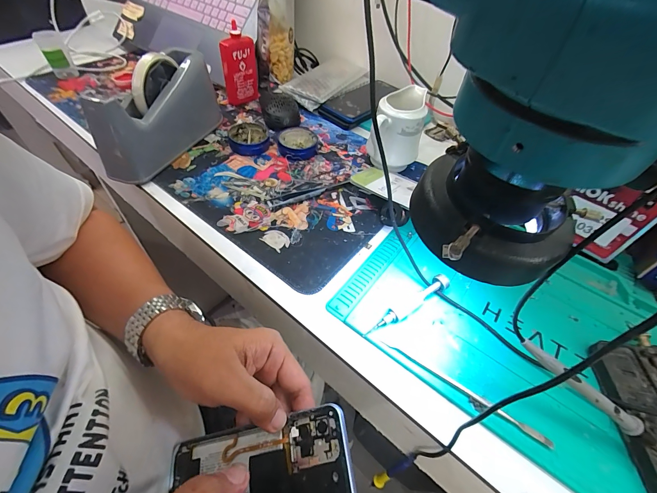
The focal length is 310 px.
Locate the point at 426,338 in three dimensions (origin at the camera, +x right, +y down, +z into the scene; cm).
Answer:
(9.7, 9.1, 30.3)

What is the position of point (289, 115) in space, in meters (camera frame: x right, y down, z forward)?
(-0.065, -0.217, 0.510)

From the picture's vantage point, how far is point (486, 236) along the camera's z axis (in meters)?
0.169

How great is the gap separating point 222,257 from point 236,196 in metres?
0.096

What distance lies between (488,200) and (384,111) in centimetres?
29.2

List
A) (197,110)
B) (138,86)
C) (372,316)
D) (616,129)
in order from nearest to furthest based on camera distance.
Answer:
(616,129), (372,316), (138,86), (197,110)

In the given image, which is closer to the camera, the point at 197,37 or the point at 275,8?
the point at 275,8

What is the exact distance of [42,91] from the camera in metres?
0.546

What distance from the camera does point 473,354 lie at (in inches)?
11.79

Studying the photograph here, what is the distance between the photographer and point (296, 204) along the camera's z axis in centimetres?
40.5

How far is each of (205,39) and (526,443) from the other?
782 mm

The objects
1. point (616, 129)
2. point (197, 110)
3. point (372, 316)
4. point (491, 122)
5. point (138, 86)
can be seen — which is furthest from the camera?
point (197, 110)

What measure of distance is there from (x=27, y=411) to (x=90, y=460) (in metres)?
0.051

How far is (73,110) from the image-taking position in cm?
50.9

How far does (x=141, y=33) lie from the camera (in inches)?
25.37

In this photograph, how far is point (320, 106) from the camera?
0.550 metres

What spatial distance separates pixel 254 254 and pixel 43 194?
189mm

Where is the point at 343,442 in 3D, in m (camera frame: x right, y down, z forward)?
(0.011, 0.136, 0.213)

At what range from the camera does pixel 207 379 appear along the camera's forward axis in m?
0.211

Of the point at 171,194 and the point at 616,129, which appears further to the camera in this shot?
the point at 171,194

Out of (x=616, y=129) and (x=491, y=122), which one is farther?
(x=491, y=122)

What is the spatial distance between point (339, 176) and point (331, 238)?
118 millimetres

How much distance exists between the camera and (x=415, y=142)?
1.426 feet
